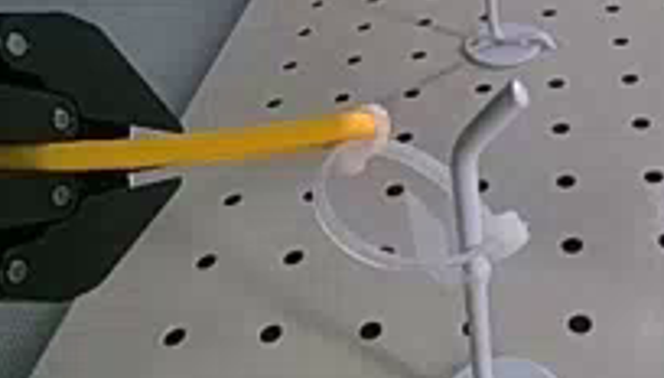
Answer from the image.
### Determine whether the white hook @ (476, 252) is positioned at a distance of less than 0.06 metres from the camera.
No.

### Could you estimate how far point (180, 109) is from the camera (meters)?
About 0.37 metres.

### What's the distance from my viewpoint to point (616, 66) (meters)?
About 0.27 metres.

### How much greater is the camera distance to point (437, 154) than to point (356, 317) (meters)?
About 0.05 metres.

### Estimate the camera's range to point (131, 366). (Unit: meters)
About 0.21 metres.

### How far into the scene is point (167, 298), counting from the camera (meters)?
About 0.23 metres.

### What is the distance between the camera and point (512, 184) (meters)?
About 0.23 metres.

